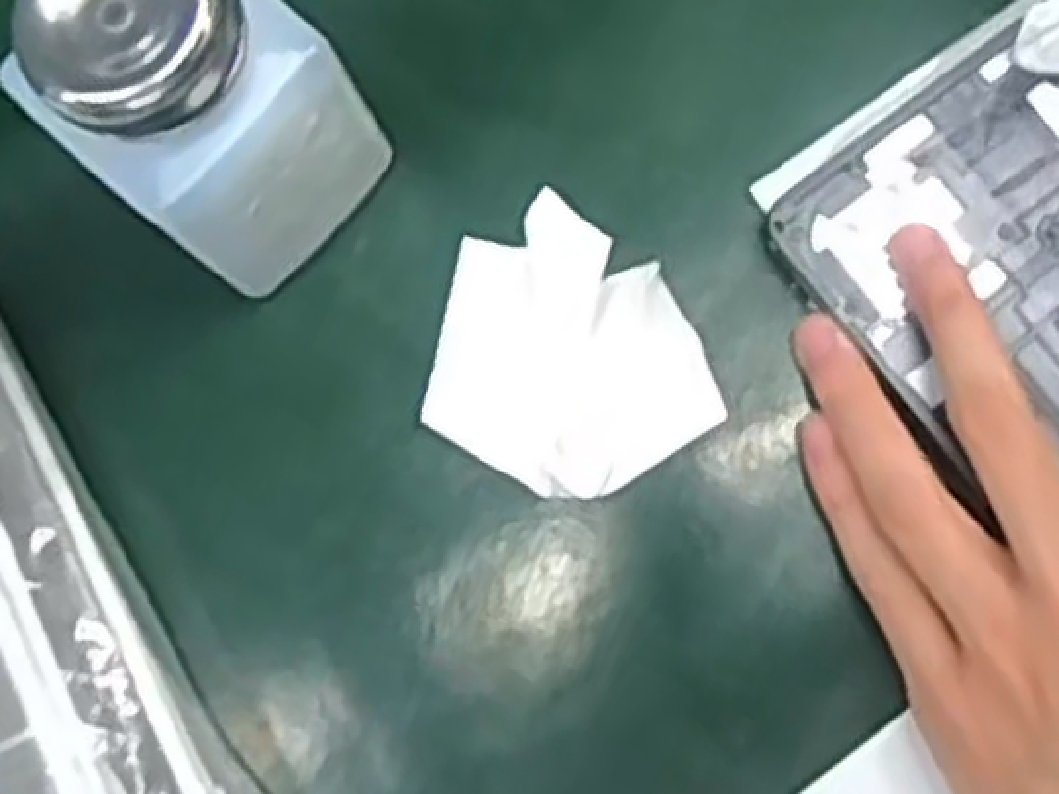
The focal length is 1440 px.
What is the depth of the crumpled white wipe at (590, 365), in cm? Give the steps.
Edges: (470, 237), (630, 485)
True span: about 7.1 cm
Apparent span = sqrt((630 - 470)^2 + (485 - 237)^2) = 295 px
Distance from the camera = focal length * true span / apparent span = 1440 * 7.1 / 295 = 34.7 cm
